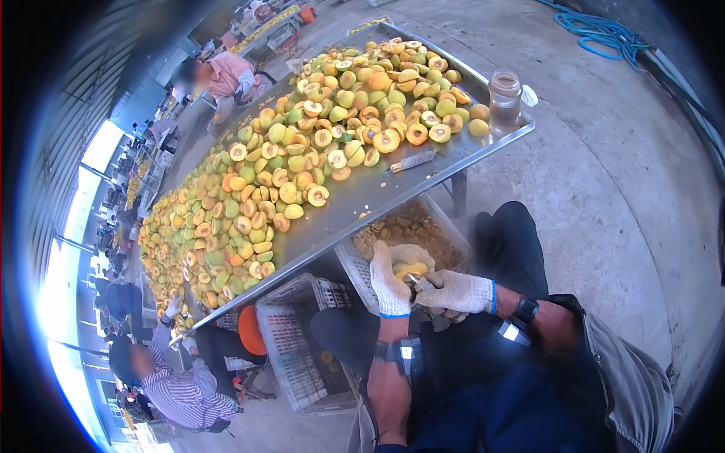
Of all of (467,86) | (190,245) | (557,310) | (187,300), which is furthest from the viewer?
(187,300)

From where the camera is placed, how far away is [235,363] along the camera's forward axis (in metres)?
0.925

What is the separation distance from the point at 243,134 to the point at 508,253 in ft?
2.871

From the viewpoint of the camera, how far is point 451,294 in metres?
0.360

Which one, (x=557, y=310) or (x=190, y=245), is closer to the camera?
(x=557, y=310)

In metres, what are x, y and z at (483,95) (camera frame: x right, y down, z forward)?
(0.335, -0.460, 0.627)

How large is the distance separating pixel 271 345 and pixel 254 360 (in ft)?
1.296

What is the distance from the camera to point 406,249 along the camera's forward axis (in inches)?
15.13

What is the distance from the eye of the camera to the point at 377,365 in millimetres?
371

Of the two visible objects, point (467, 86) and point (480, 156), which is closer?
point (480, 156)

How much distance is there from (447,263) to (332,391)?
33.27 inches

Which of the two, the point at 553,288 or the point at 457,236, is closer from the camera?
the point at 457,236

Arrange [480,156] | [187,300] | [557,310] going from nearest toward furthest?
[557,310] < [480,156] < [187,300]

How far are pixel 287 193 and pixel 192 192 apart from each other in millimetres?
448

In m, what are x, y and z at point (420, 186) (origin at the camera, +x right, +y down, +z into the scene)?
(0.088, -0.114, 0.554)

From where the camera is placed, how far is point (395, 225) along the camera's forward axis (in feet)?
3.212

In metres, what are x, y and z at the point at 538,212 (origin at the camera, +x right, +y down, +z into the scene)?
(0.695, -0.094, 0.878)

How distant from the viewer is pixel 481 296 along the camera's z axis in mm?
350

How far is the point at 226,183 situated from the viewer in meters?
0.654

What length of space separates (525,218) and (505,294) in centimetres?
19.1

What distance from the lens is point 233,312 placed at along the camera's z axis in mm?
1112

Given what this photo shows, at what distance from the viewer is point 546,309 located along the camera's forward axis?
0.307 meters

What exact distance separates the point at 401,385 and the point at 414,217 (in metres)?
0.695
